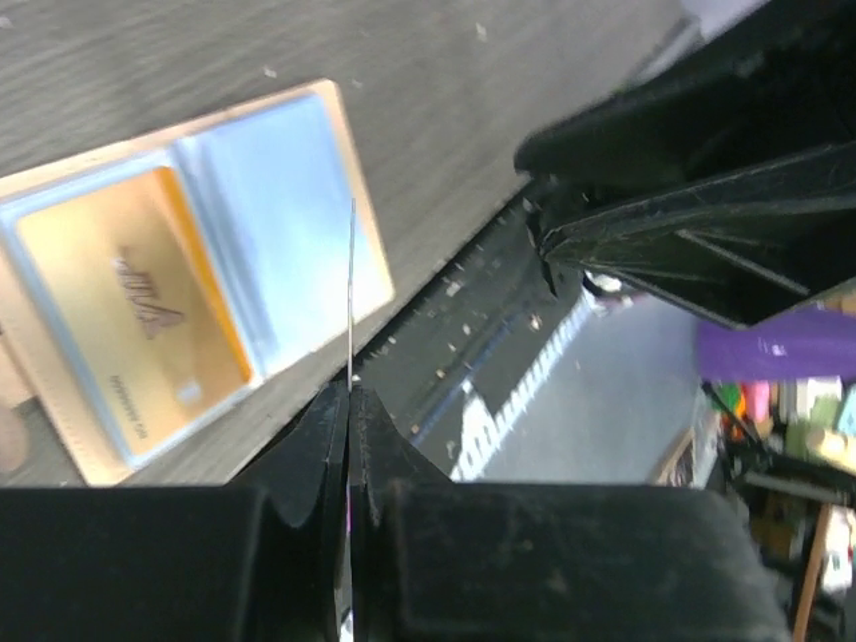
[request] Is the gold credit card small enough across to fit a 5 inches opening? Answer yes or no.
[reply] Yes
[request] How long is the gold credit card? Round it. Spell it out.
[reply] Three inches
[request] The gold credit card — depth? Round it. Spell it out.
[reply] Seven inches
